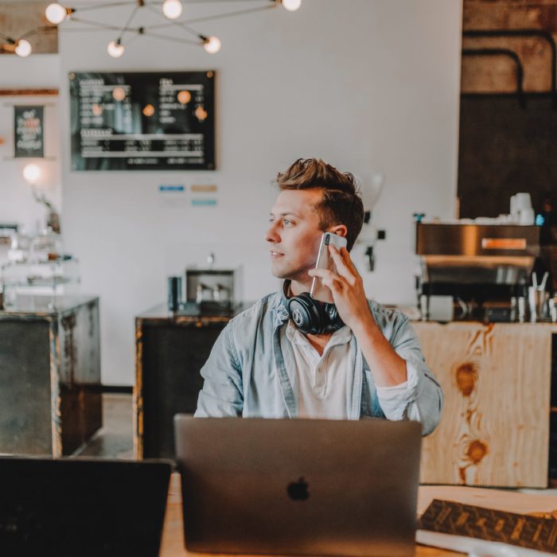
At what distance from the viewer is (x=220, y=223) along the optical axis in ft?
14.4

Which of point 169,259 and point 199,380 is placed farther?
point 169,259

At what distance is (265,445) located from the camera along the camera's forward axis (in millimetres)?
831

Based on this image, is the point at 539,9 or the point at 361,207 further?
the point at 539,9

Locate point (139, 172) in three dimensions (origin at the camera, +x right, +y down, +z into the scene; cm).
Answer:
(-106, -81, 439)

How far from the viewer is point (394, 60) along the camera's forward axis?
4148 millimetres

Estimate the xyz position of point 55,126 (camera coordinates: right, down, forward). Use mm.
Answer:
(-2315, -1572, 5988)

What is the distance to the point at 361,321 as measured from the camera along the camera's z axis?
1331 millimetres

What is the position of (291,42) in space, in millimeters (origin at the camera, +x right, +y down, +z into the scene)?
(96, -1717, 4203)

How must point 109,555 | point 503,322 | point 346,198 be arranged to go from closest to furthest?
point 109,555 → point 346,198 → point 503,322

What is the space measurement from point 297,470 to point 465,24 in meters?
4.61

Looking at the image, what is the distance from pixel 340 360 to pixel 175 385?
1708 millimetres

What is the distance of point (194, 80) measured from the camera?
14.0 feet

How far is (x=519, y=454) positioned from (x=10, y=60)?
566 cm

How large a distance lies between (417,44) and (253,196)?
1.60 m

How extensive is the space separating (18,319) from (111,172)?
1713 millimetres

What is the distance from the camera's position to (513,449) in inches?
112

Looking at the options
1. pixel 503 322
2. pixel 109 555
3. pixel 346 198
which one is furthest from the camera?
pixel 503 322

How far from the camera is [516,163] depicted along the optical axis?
456 centimetres

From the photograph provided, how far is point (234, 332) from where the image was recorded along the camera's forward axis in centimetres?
157

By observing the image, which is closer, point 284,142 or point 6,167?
point 284,142

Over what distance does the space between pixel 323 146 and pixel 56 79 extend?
3123mm

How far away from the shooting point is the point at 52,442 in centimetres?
310
